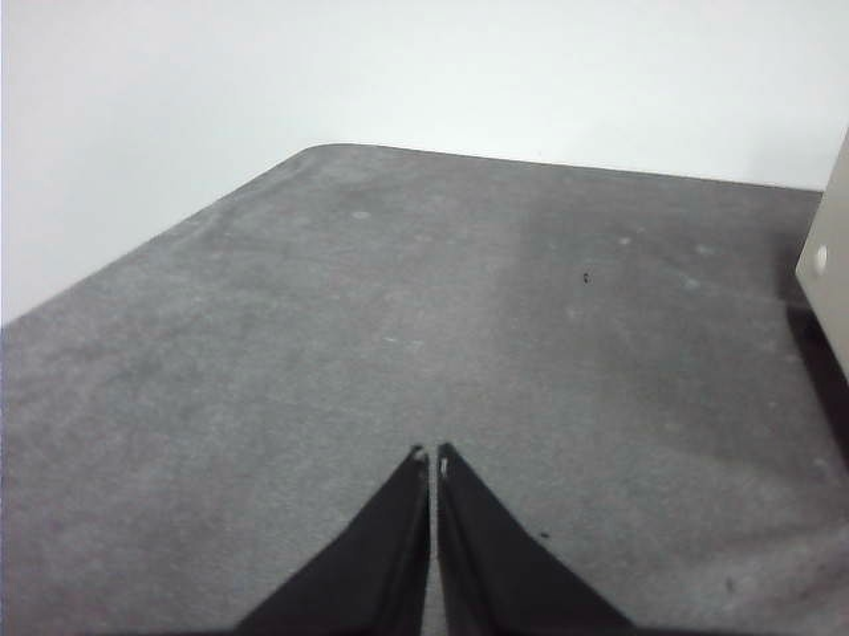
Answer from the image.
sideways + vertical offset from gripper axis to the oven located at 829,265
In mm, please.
It's 230 mm to the right and 24 mm down in the gripper's frame.

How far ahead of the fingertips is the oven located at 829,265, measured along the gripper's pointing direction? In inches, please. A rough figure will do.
Estimated 9 in.

